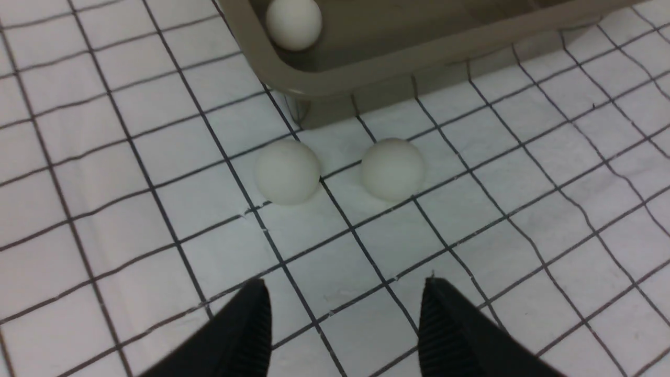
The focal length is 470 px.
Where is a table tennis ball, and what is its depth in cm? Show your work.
Position in the image: (391, 165)
Edge pixels: (361, 170), (425, 170)
Span in the image = 425 - 361 = 64 px
True span ~ 3.9 cm
Depth = focal length * true span / span in the image = 470 * 3.9 / 64 = 28.6 cm
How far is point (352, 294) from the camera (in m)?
0.277
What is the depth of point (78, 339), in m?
0.246
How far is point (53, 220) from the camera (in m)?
0.273
